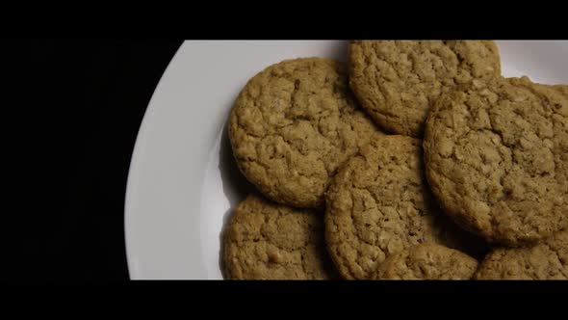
For a two-finger grasp, how wide is the cookie at pixel column 382, row 206? 7.2 centimetres
What's the z-distance of the cookie at pixel column 382, row 206 from the camera? 39.4 centimetres
